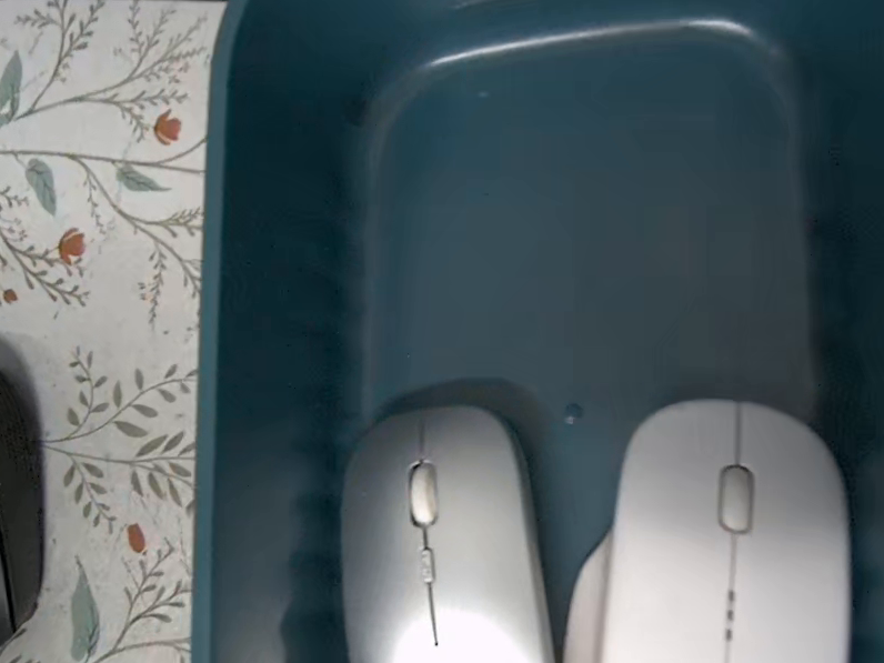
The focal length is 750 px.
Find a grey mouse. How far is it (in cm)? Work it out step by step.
Position in the image: (449, 620)
Endpoints: (346, 637), (546, 608)
Span in pixels = sqrt((546 - 346)**2 + (637 - 608)**2) = 202 px
Physical span ~ 5.6 cm
Distance = focal length * physical span / span in pixels = 750 * 5.6 / 202 = 20.8 cm
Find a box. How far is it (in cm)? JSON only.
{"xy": [589, 204], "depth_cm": 22.5}
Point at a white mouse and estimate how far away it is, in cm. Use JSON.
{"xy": [723, 608], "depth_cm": 18.4}
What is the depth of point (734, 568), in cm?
18.5
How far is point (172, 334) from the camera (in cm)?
26.1
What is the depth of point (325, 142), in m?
0.22
